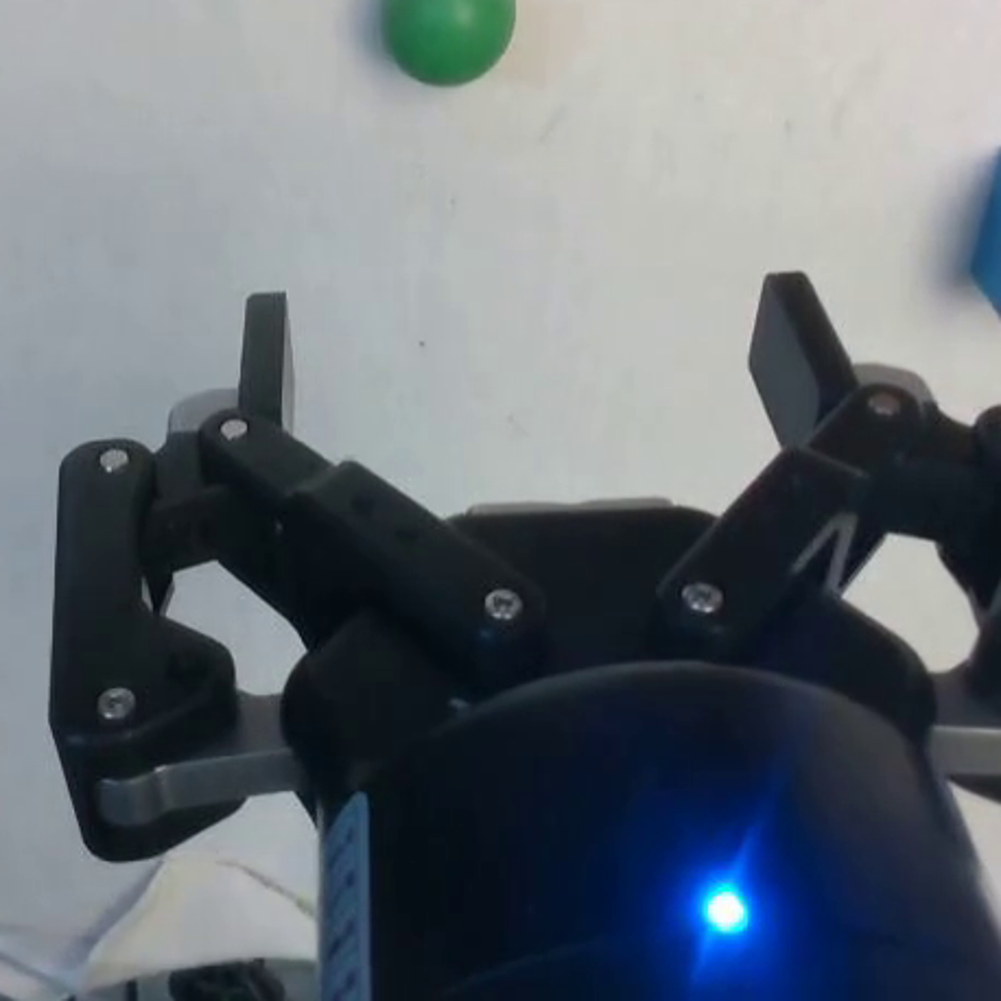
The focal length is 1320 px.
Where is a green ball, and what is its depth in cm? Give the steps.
Pixel: (446, 14)
Endpoints: (379, 19), (516, 19)
Size in the image = 516 - 379 = 137 px
Actual size ≈ 4.4 cm
Distance from the camera = focal length × actual size / size in the image = 1320 × 4.4 / 137 = 42.4 cm
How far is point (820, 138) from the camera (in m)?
0.472
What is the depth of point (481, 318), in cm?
52.3
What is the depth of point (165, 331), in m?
0.534
